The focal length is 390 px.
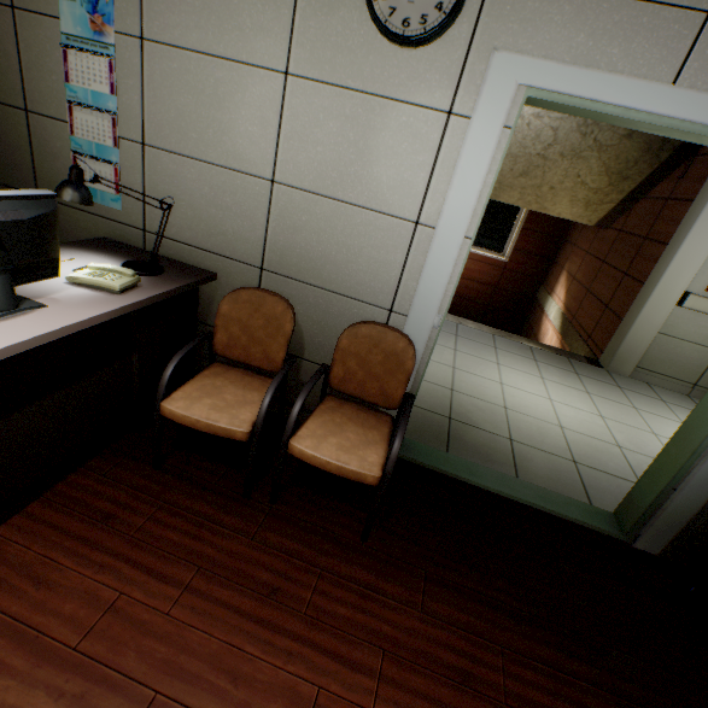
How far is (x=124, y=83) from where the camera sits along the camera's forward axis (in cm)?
211

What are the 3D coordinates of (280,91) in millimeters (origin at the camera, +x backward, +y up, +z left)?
(-1923, 1300, 366)

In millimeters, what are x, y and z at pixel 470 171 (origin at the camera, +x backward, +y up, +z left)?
(-1825, 853, -546)

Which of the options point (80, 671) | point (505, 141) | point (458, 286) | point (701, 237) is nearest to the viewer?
point (80, 671)

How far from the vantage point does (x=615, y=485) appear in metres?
2.87

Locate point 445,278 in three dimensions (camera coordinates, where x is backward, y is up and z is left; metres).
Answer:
(-2.04, 0.40, -0.48)

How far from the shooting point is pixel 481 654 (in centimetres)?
160

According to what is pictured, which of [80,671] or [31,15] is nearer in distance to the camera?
[80,671]

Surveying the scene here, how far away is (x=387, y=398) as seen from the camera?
2122mm

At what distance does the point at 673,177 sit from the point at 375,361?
5.53m

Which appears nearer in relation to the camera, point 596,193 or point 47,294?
point 47,294

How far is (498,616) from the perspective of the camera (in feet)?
5.78

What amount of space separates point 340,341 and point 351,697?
1495mm

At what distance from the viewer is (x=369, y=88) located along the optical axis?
1.82m

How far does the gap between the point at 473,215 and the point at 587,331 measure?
516 centimetres

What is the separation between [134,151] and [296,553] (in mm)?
2377

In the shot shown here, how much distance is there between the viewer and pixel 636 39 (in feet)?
5.01

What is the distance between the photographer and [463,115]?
1766mm

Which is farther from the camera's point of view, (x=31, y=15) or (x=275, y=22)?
(x=31, y=15)

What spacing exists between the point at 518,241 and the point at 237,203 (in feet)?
28.4

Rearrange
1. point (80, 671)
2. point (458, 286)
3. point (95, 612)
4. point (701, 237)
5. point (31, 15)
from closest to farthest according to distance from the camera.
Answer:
point (80, 671)
point (95, 612)
point (31, 15)
point (701, 237)
point (458, 286)

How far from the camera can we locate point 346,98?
6.10 ft

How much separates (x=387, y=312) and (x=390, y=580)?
4.48 ft
